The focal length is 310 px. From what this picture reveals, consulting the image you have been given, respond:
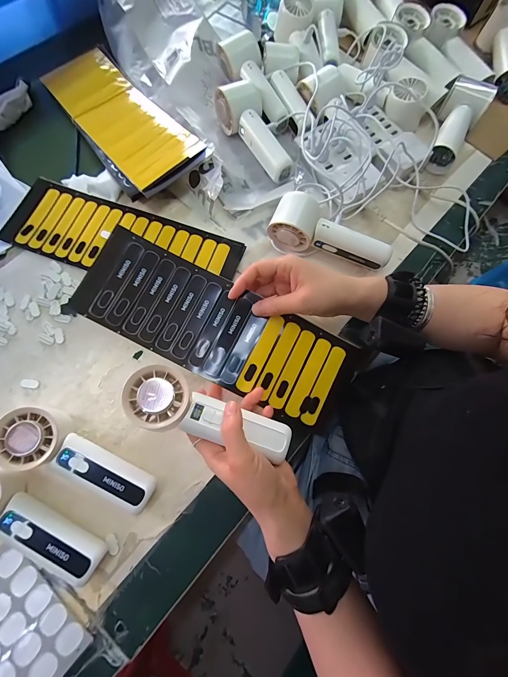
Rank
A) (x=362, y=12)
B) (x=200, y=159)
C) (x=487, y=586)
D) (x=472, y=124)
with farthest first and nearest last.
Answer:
(x=362, y=12)
(x=472, y=124)
(x=200, y=159)
(x=487, y=586)

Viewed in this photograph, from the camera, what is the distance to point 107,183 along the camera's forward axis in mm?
439

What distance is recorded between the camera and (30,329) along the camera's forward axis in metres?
0.38

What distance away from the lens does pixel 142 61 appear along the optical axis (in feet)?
1.69

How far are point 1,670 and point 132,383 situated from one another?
29.1 cm

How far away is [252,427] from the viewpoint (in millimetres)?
287

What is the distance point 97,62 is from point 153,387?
59.0cm

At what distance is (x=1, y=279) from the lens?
0.40 m

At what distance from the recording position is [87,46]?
0.62 m

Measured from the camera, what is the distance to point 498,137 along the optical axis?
0.60 m

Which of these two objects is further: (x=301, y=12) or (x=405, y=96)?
(x=301, y=12)

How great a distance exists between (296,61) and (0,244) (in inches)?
20.19

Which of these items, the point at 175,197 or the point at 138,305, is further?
the point at 175,197

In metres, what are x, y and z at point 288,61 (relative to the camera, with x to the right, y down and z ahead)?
(0.054, -0.432, 0.484)

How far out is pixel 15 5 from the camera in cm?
51.2

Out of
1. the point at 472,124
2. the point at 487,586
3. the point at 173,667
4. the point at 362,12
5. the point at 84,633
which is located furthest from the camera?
the point at 173,667

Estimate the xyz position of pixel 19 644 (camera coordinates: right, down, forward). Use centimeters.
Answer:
(-22.0, 28.8, 29.2)

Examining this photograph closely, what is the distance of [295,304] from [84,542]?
12.08 inches

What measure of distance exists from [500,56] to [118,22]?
27.48 inches

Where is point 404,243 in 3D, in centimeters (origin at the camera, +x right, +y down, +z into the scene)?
(21.5, -13.5, 44.3)

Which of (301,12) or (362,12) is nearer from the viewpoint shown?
(301,12)

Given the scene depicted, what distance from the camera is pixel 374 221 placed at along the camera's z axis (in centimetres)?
44.7

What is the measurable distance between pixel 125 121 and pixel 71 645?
653 millimetres
